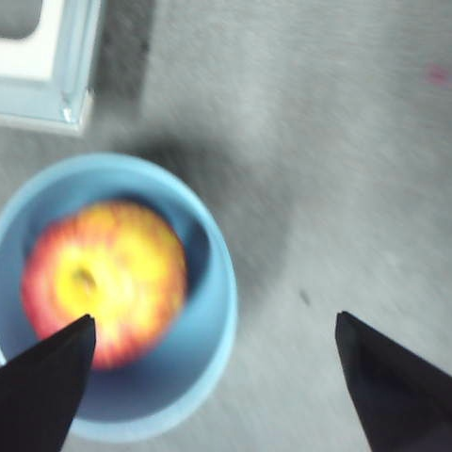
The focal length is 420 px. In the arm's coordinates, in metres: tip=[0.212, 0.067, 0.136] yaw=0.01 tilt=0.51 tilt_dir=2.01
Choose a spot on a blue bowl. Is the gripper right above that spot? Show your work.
Blue bowl: at (133, 402)
Going straight down, the gripper lands at: (261, 295)
Error right in the picture ~ -0.053 m
Error up in the picture ~ -0.046 m
Picture right, in the arm's axes = (cos(yaw), sin(yaw)) = (cos(0.01), sin(0.01)) = (1.000, 0.010)
Picture up, in the arm's axes = (-sin(yaw), cos(yaw)) = (-0.010, 1.000)
Move = error right * picture right + error up * picture up = -0.053 * (1.000, 0.010) + (-0.046) * (-0.010, 1.000) = (-0.053, -0.047) m
Goal = tip + move = (0.212, 0.067) + (-0.053, -0.047) = (0.159, 0.020) m
Length of the move = sqrt((-0.053)**2 + (-0.047)**2) = 0.071 m
Lined up (within 0.02 m)? 0.071 >= 0.02, so no
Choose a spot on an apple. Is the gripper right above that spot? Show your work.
Apple: at (109, 263)
Going straight down, the gripper lands at: (261, 295)
Error right in the picture ~ -0.057 m
Error up in the picture ~ 0.018 m
Picture right, in the arm's axes = (cos(yaw), sin(yaw)) = (cos(0.01), sin(0.01)) = (1.000, 0.010)
Picture up, in the arm's axes = (-sin(yaw), cos(yaw)) = (-0.010, 1.000)
Move = error right * picture right + error up * picture up = -0.057 * (1.000, 0.010) + 0.018 * (-0.010, 1.000) = (-0.057, 0.017) m
Goal = tip + move = (0.212, 0.067) + (-0.057, 0.017) = (0.155, 0.084) m
Length of the move = sqrt((-0.057)**2 + 0.017**2) = 0.059 m
Lined up (within 0.02 m)? 0.059 >= 0.02, so no
